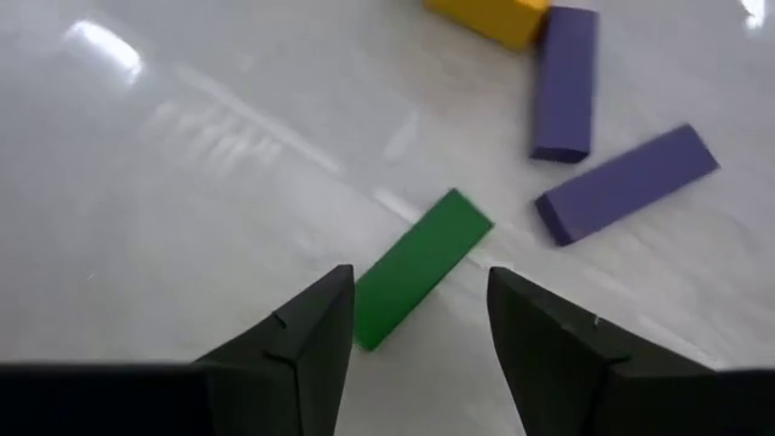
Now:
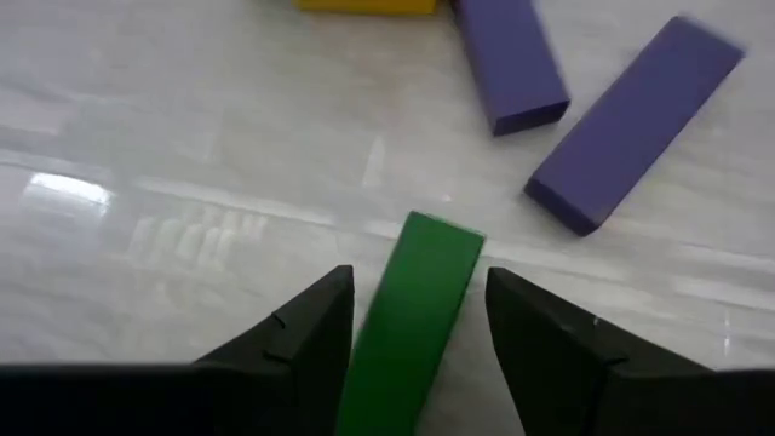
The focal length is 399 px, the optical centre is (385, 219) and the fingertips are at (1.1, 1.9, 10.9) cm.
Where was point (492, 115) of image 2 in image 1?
[534, 142]
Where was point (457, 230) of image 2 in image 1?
[476, 213]
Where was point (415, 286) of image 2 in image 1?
[420, 250]
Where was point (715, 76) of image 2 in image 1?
[691, 175]
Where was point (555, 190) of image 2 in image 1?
[554, 208]
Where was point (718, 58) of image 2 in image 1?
[699, 164]
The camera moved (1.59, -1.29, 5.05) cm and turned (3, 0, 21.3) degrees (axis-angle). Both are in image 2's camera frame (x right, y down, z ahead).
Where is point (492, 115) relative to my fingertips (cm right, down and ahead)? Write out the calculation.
In image 1: (534, 142)
Lens distortion: small
With the camera's turn undone = (534, 142) rotated by (-3, 0, -21.3) degrees = (498, 115)
Parallax in x = 498 - 492 = 6 px, too small to triangulate
Depth by eye ~ 13.2 cm
Right of the camera = (x - centre x) * depth / focal length = (492 - 385) * 13.2 / 399 = 3.5 cm
Down from the camera = (y - centre y) * depth / focal length = (115 - 219) * 13.2 / 399 = -3.4 cm
Offset = (right, down, depth) - fingertips = (3.5, -3.4, 13.2) - (1.1, 1.9, 10.9) = (2.4, -5.3, 2.3) cm
Would the fingertips close on that exact spot? no
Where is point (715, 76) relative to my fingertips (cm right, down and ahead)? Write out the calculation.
In image 1: (691, 175)
Lens distortion: small
With the camera's turn undone = (691, 175) rotated by (-3, 0, -21.3) degrees = (655, 89)
Parallax in x = 655 - 715 = -60 px
Pixels from centre = 655 - 385 = 270 px
Depth = (focal length * move right - pixels from centre * move ahead) / parallax = (399 * 1.59 - 270 * 5.05) / (-60) = (634.41 - 1363.5) / (-60) = -729.09 / (-60) = 12.2 cm
Right of the camera = (x - centre x) * depth / focal length = (715 - 385) * 12.2 / 399 = 10.1 cm
Down from the camera = (y - centre y) * depth / focal length = (76 - 219) * 12.2 / 399 = -4.4 cm
Offset = (right, down, depth) - fingertips = (10.1, -4.4, 12.2) - (1.1, 1.9, 10.9) = (9.0, -6.3, 1.3) cm
Would the fingertips close on that exact spot? no
